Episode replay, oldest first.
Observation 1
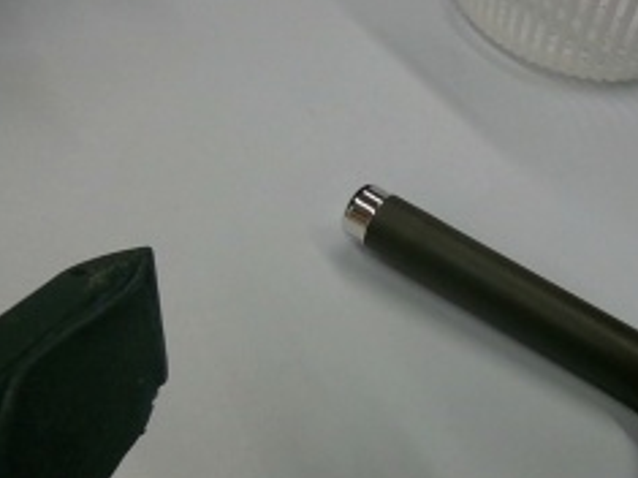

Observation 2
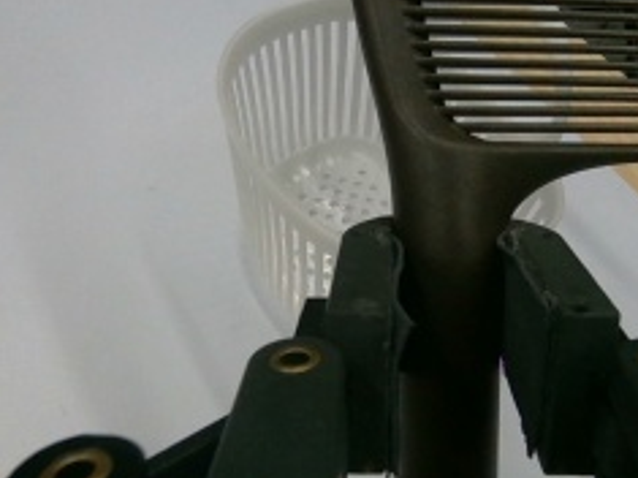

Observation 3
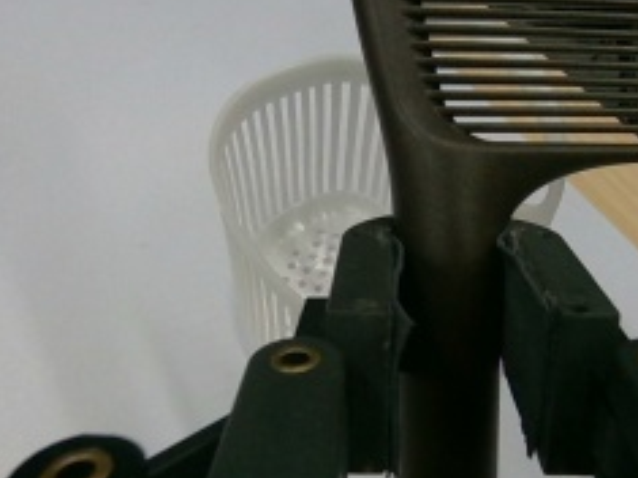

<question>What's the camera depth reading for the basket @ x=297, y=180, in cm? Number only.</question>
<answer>28.5</answer>
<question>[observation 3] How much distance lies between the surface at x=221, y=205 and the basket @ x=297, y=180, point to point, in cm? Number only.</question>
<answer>8.3</answer>
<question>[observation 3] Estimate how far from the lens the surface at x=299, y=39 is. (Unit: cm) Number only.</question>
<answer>40.4</answer>
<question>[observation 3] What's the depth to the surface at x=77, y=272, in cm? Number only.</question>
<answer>29.4</answer>
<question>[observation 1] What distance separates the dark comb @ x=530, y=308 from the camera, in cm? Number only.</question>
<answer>15.9</answer>
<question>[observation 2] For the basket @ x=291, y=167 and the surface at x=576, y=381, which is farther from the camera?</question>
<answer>basket @ x=291, y=167</answer>
